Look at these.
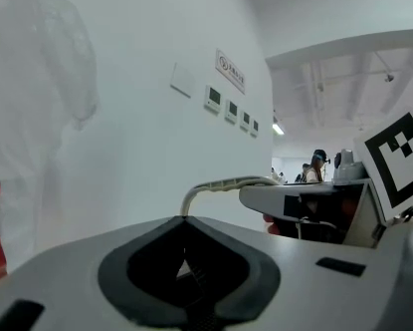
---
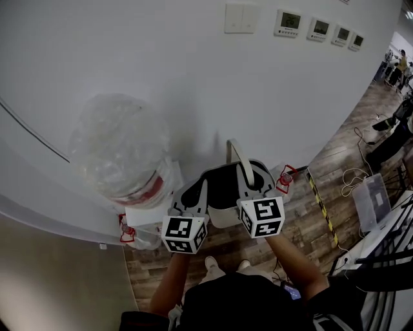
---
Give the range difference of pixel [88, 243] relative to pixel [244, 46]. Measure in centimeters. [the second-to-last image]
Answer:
about -71.7cm
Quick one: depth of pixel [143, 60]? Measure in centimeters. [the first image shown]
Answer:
about 31.2cm
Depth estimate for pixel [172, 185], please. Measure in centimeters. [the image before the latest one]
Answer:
about 43.3cm
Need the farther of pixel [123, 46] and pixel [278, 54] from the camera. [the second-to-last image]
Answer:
pixel [278, 54]
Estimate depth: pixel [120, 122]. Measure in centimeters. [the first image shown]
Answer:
about 29.5cm
